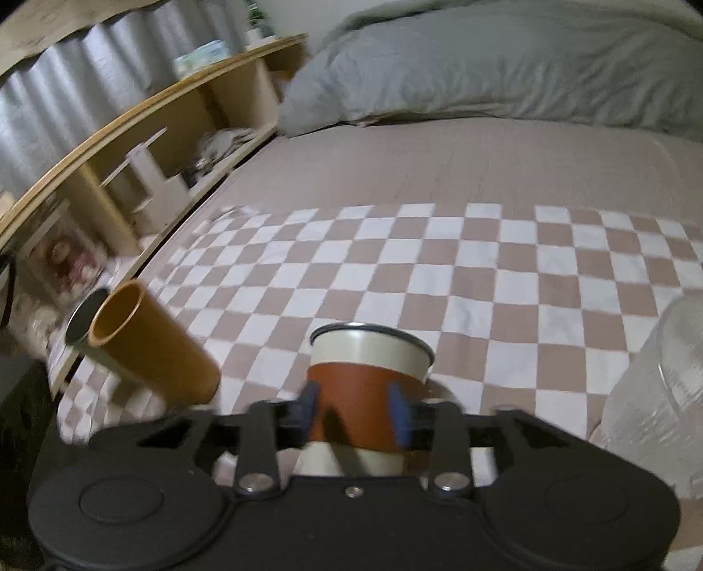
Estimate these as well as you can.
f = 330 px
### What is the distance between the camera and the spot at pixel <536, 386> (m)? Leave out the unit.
0.206

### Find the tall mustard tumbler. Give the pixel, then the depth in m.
<153, 352>, 0.232 meters

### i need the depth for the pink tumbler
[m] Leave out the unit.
pink tumbler not visible

